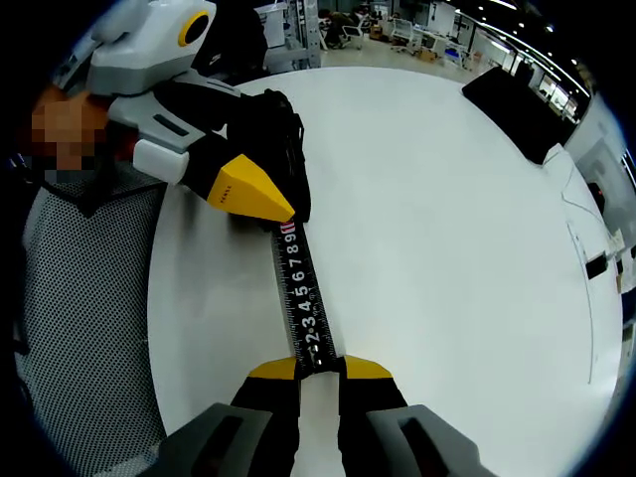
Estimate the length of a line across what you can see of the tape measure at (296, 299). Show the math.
True size ~ 2.2 cm
Endpoints: (282, 302), (320, 294)
Size in the image = sqrt((320 - 282)**2 + (302 - 294)**2) = 39 px
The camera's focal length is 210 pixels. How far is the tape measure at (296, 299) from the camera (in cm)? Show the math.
Depth = focal length * true size / size in the image = 210 * 2.2 / 39 = 11.8 cm
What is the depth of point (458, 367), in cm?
11.6
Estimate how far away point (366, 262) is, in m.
0.151
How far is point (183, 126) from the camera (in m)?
0.088
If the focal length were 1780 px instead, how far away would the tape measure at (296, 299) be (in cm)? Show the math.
Depth = focal length * true size / size in the image = 1780 * 2.2 / 39 = 100.4 cm
